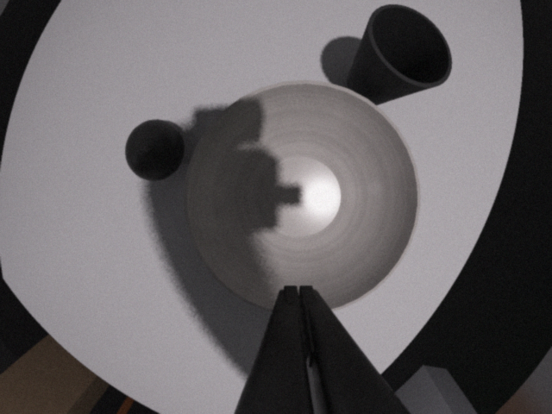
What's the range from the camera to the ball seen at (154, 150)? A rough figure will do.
17 centimeters.
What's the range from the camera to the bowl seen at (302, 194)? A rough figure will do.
22 centimeters.
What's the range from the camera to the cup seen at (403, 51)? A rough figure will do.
15 centimeters.
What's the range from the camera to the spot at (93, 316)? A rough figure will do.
26 centimeters.
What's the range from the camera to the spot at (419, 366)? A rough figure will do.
108 centimeters.
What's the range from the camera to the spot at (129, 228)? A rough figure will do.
23 centimeters.
